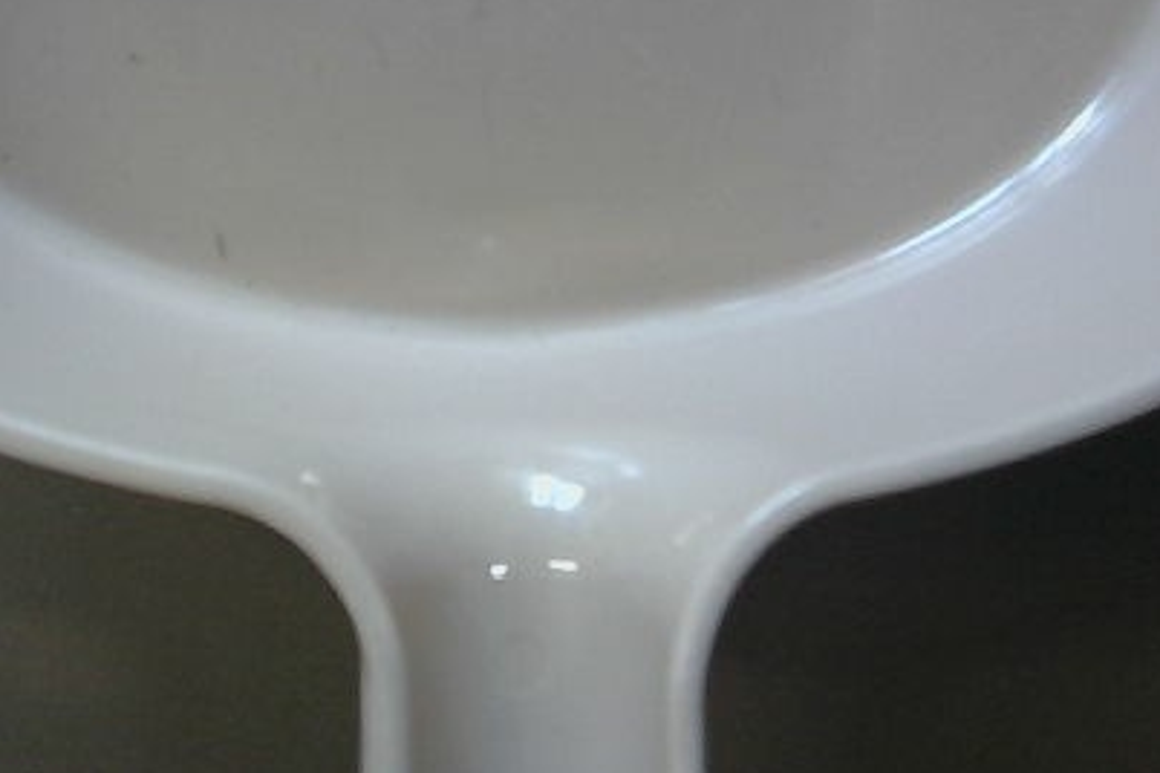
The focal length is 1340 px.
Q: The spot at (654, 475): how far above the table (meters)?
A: 0.057
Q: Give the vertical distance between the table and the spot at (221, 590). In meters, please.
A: 0.000
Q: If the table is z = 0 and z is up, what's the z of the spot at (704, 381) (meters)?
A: 0.036
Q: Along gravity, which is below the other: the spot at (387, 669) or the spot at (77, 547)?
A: spot at (77, 547)
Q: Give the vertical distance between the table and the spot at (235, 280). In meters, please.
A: 0.016
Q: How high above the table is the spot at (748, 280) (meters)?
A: 0.016
